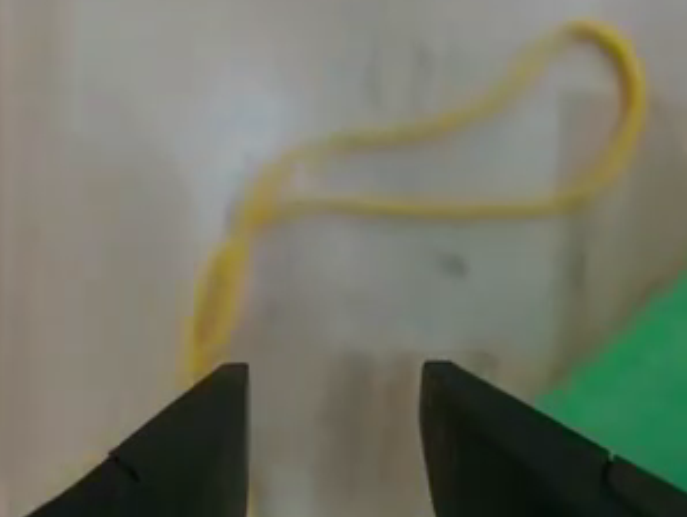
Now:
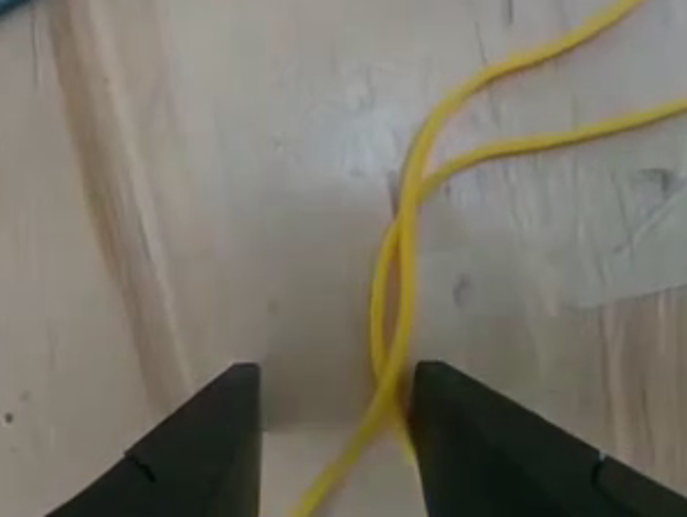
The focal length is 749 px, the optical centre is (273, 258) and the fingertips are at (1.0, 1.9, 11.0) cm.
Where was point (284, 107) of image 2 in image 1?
[159, 115]
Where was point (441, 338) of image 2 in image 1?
[248, 349]
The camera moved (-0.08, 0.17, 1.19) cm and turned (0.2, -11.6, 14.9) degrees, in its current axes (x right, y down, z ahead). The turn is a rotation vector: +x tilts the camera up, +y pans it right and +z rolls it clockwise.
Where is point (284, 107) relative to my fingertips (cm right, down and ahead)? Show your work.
In image 1: (159, 115)
Lens distortion: small
With the camera's turn undone = (159, 115) rotated by (-0.2, 11.6, -14.9) degrees = (278, 134)
Disparity in y = 134 - 107 = 27 px
Pixels from centre = 134 - 258 = -124 px
Depth = (focal length * move down - pixels from centre * move ahead) / disparity = (749 * 0.17 - (-124) * 1.19) / 27 = (127.33 - (-147.56)) / 27 = 274.89 / 27 = 10.2 cm
Right of the camera = (x - centre x) * depth / focal length = (284 - 273) * 10.2 / 749 = 0.1 cm
Down from the camera = (y - centre y) * depth / focal length = (107 - 258) * 10.2 / 749 = -2.1 cm
From the fingertips = (right, down, depth) - fingertips = (0.1, -2.1, 10.2) - (1.0, 1.9, 11.0) = (-0.9, -4.0, -0.8) cm
Between the fingers? no
